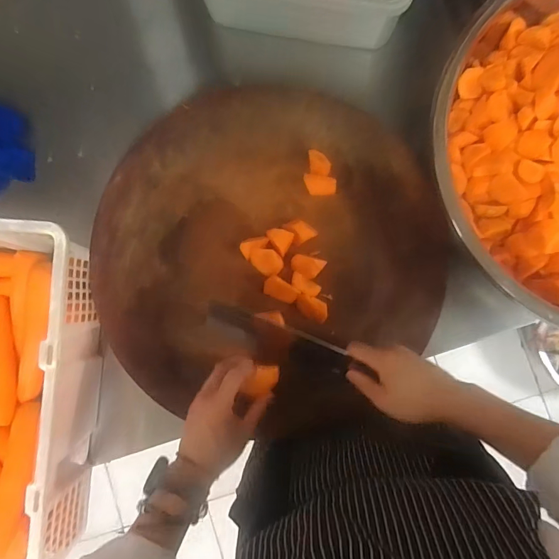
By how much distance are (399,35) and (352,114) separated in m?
0.237

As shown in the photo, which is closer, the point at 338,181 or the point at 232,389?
the point at 232,389

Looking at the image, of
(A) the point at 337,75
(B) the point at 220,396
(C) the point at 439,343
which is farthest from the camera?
(A) the point at 337,75

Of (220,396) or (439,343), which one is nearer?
(220,396)

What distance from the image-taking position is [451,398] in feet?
1.307

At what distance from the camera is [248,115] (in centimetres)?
55.5

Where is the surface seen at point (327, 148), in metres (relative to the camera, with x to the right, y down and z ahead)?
(0.067, -0.182, 0.547)

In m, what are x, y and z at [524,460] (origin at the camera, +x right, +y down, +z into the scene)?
(0.218, 0.161, 0.350)

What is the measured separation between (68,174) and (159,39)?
274 mm

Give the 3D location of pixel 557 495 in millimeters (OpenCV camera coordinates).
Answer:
(232, 180, 328)

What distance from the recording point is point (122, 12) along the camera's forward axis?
623 millimetres

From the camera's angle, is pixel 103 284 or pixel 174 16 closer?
pixel 103 284

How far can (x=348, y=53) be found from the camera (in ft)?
2.265

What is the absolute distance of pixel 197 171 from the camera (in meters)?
0.557

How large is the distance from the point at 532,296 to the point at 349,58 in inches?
19.78

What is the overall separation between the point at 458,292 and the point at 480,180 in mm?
195

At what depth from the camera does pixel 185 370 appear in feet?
1.750

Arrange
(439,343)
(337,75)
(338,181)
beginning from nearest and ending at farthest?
(338,181) → (439,343) → (337,75)

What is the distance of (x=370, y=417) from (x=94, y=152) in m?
0.596

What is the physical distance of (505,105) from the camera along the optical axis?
0.518 meters

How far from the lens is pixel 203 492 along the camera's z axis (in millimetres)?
420

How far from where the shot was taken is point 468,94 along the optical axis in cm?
55.9

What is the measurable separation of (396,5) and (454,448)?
0.588m
